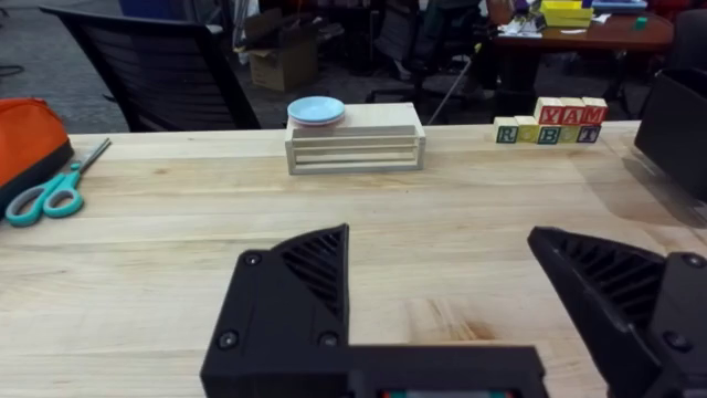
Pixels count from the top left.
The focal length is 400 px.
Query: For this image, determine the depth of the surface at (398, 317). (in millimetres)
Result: 356 mm
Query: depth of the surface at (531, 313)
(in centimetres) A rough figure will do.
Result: 36 cm
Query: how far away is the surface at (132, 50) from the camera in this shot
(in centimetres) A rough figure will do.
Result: 89 cm
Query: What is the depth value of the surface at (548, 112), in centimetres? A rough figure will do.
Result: 58 cm
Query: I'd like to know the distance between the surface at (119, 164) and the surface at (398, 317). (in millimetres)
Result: 463 mm
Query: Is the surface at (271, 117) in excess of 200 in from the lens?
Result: No
